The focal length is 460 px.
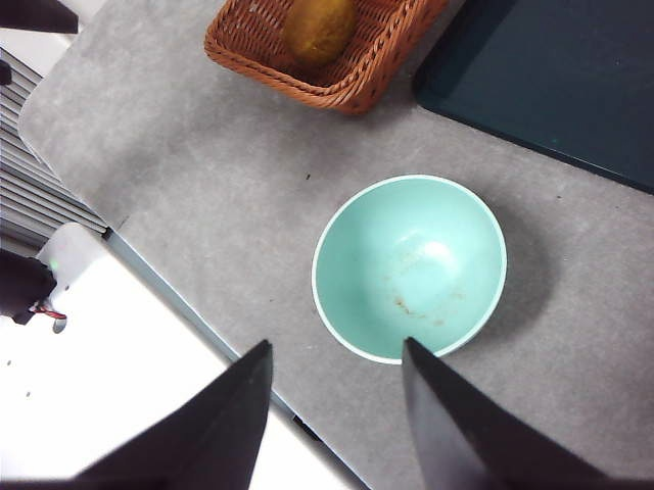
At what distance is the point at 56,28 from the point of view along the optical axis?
0.294 m

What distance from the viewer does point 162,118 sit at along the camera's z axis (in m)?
0.509

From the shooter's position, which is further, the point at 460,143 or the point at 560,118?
the point at 460,143

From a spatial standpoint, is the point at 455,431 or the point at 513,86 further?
the point at 513,86

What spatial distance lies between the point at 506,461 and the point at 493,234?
0.211 metres

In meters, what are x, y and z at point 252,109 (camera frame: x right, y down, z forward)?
(-0.082, -0.133, 0.458)

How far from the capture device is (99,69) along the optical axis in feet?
1.960

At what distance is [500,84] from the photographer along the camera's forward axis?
0.354 meters

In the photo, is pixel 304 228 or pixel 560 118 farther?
pixel 304 228

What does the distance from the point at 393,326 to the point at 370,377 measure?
4.0 centimetres

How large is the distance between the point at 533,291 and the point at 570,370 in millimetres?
51

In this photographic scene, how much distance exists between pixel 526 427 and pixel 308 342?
0.275 meters

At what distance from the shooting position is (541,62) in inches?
13.66

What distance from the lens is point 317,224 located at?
38.1 centimetres

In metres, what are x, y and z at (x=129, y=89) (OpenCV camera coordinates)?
(-0.246, -0.185, 0.554)

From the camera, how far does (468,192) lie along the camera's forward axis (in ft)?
0.902

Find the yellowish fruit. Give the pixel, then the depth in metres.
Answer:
(319, 27), 0.386 metres

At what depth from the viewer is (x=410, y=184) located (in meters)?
0.305
